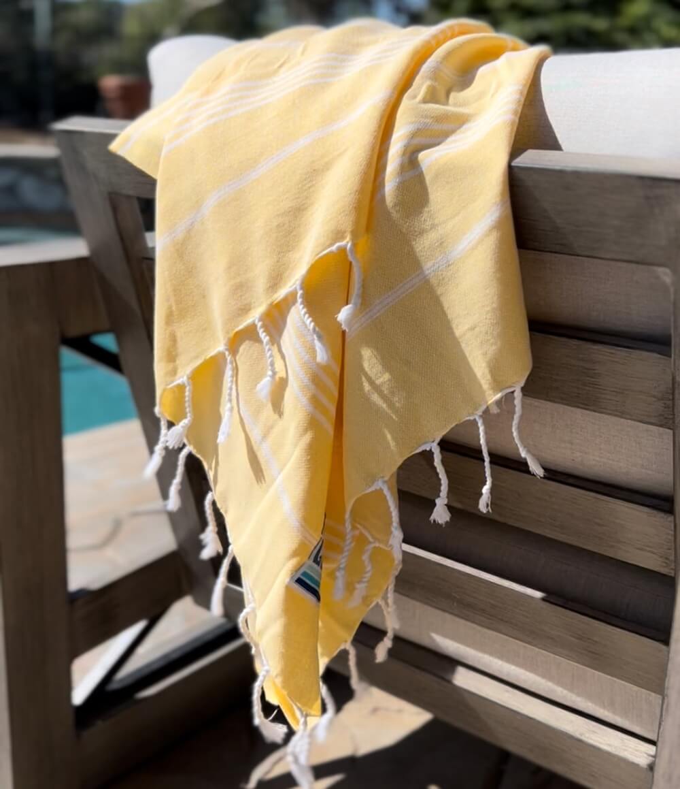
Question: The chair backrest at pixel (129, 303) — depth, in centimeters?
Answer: 145.4 centimeters

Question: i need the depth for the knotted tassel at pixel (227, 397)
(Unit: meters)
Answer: 1.256 meters

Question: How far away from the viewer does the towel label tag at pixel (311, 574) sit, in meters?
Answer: 1.249 meters

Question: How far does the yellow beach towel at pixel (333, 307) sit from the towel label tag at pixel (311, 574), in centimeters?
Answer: 24.9 centimeters

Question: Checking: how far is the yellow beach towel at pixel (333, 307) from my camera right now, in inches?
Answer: 46.6 inches

